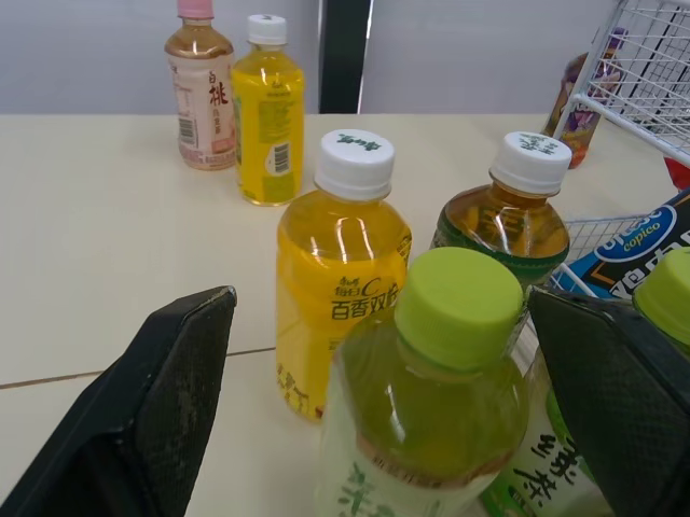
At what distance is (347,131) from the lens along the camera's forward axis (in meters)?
0.172

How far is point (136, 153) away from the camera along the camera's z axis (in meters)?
0.467

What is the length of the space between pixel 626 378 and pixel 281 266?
143 mm

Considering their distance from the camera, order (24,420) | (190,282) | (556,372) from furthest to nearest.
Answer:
(190,282) → (24,420) → (556,372)

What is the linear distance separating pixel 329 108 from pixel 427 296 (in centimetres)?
69.7

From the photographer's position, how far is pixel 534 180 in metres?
0.179

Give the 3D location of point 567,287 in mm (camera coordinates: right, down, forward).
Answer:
(153, 19, 293)

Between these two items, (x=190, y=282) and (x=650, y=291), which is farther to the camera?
(x=190, y=282)

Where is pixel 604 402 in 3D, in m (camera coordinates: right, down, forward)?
(0.045, 0.025, 0.073)

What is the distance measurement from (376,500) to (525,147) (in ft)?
0.485

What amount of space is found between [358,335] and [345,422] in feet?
0.080

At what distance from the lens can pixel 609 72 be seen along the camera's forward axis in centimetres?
48.8

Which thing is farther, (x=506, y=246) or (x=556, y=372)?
(x=506, y=246)

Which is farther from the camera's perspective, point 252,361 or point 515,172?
point 252,361

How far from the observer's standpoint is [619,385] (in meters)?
0.069

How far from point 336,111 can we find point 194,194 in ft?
1.322

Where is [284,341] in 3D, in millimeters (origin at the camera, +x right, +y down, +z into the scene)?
(-31, 42, 215)

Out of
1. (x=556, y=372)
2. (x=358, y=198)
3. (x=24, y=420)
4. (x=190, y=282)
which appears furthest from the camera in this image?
(x=190, y=282)

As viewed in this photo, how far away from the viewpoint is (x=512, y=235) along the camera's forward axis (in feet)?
0.629

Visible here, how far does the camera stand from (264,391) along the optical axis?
0.255m

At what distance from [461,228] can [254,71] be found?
0.755 feet

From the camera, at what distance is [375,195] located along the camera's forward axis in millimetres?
166

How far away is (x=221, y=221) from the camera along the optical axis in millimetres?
385
